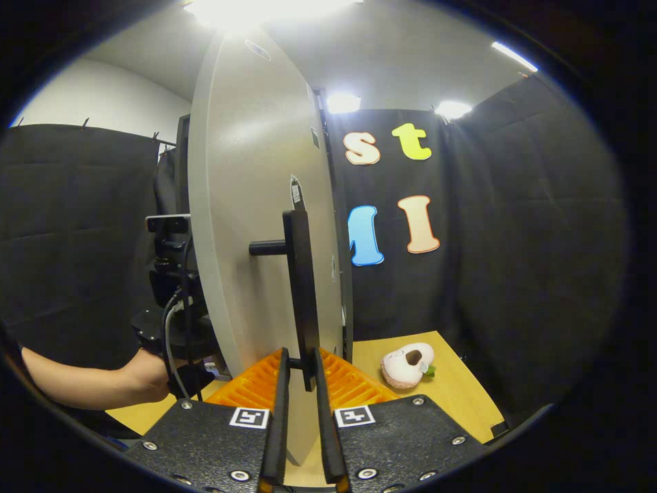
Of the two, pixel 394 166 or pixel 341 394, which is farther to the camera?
pixel 394 166

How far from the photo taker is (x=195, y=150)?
0.279ft

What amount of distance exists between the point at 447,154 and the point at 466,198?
0.269m

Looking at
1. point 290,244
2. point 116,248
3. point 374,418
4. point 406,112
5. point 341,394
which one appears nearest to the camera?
point 374,418

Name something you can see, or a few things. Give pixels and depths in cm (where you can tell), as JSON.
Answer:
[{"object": "forearm", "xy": [79, 376]}, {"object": "wooden tabletop", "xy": [441, 397], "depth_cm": 41.8}, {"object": "door", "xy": [253, 219]}, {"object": "pale plush toy", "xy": [406, 363], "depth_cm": 52.7}]

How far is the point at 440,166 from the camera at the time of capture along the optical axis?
0.945 m

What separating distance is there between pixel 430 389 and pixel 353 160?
42.00 inches

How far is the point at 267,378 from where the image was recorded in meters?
0.090

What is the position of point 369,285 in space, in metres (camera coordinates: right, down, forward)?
(0.196, 0.199, 1.038)

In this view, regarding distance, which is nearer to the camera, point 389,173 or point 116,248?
point 116,248

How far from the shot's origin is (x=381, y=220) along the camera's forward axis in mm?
1016

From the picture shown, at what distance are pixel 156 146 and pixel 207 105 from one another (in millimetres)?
1209

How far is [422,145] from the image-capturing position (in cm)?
95.1

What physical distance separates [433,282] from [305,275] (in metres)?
1.038

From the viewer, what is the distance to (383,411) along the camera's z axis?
0.056m

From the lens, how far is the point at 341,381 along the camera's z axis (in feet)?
0.287

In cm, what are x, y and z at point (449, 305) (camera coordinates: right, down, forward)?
(62.7, 30.8, 98.9)

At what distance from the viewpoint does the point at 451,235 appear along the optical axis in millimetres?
963
